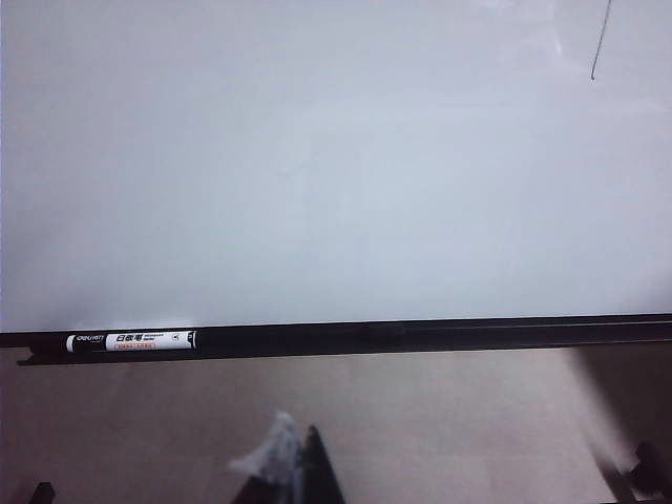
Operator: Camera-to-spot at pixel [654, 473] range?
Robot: Depth: 39.7 inches.
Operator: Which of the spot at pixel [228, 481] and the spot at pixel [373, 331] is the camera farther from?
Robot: The spot at pixel [228, 481] is further.
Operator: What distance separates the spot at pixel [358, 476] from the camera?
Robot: 43.1 inches or so.
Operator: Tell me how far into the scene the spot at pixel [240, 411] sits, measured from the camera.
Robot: About 49.6 inches from the camera.
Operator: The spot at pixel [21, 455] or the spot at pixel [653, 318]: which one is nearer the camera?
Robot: It looks like the spot at pixel [653, 318] is nearer.
